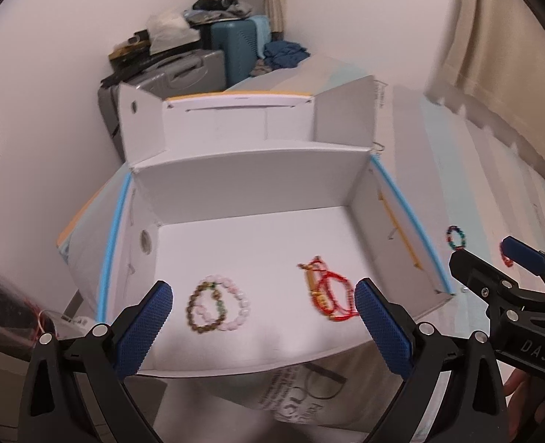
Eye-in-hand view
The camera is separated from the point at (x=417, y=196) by 43 cm.
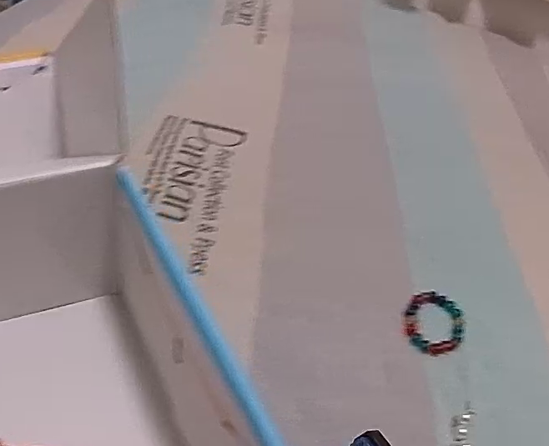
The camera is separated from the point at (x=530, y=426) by 37 cm.
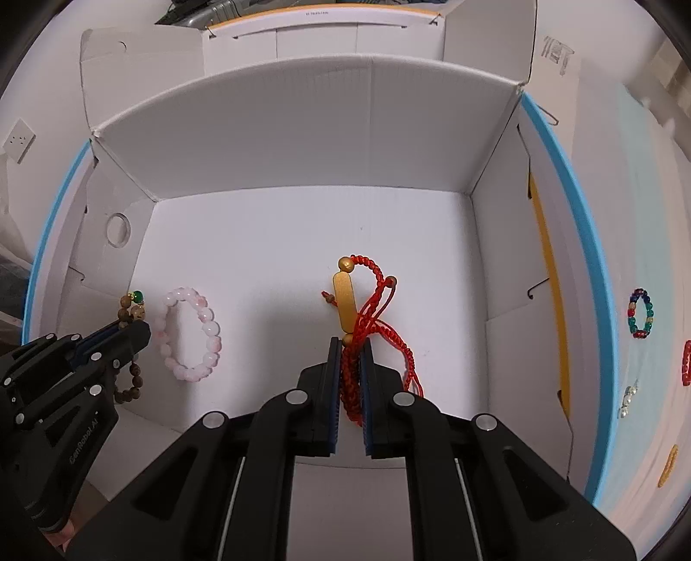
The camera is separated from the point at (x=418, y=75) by 12 cm.
